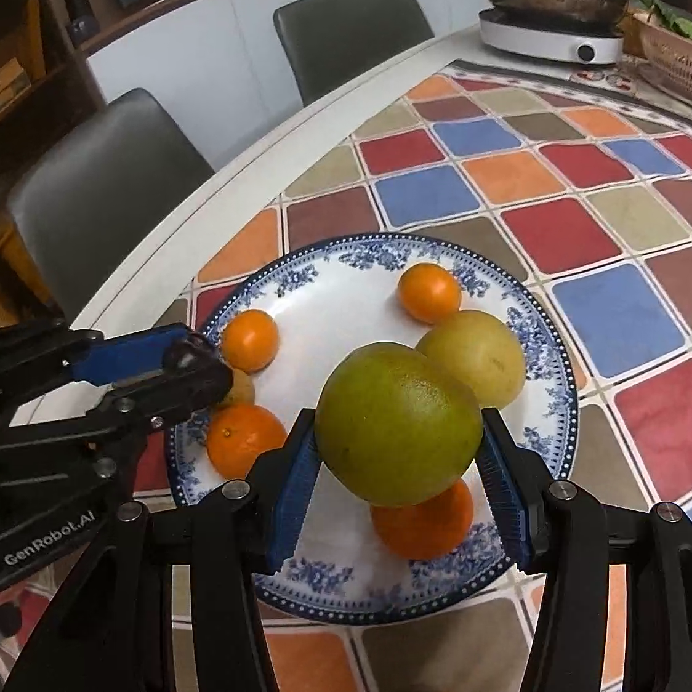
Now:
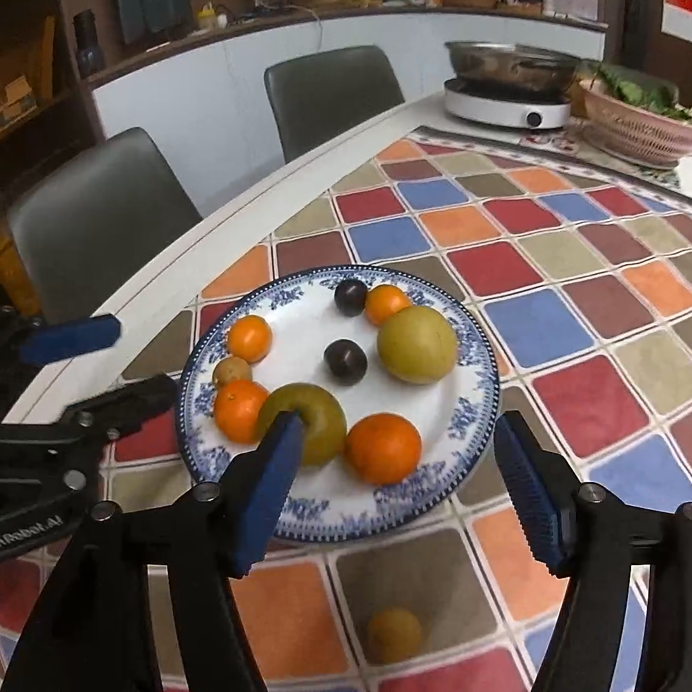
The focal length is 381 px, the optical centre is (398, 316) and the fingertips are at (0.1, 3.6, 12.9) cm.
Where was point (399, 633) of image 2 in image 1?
out of view
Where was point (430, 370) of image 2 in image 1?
[490, 398]
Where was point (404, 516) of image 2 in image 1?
[448, 595]
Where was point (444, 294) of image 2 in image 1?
[503, 273]
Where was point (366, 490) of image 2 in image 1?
[399, 560]
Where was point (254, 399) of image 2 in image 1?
[255, 434]
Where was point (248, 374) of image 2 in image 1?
[249, 389]
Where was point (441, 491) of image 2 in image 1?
[497, 562]
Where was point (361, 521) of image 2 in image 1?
[393, 597]
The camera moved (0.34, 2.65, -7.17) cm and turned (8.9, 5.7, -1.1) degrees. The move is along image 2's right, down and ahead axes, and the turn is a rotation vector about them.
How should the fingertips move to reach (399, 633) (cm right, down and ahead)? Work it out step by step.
Same point in image 1: out of view, so can't triangulate
Depth by eye: about 12.5 cm
Right of the camera: about 0.1 cm
Down from the camera: about 14.1 cm
Offset = (right, down, depth) - fingertips = (0.1, 14.1, 12.5) - (0.1, 3.6, 12.9) = (0.0, 10.5, -0.4) cm
Between the fingers? no
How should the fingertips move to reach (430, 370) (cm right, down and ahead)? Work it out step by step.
Same point in image 1: (490, 398)
Lens distortion: small
Without the rotation = (490, 398) rotated by (-8.9, -5.7, 1.1) degrees = (452, 462)
Shift in y = 462 - 370 = 92 px
Pixels from centre = 462 - 316 = 146 px
Depth = (focal length * move down - pixels from centre * move ahead) / shift = (381 * 2.65 - 146 * (-7.17)) / 92 = (1009.65 - (-1046.82)) / 92 = 2056.47 / 92 = 22.4 cm
Right of the camera = (x - centre x) * depth / focal length = (430 - 398) * 22.4 / 381 = 1.9 cm
Down from the camera = (y - centre y) * depth / focal length = (370 - 316) * 22.4 / 381 = 3.2 cm
Offset = (right, down, depth) - fingertips = (1.9, 3.2, 22.4) - (0.1, 3.6, 12.9) = (1.8, -0.4, 9.5) cm
Between the fingers? no
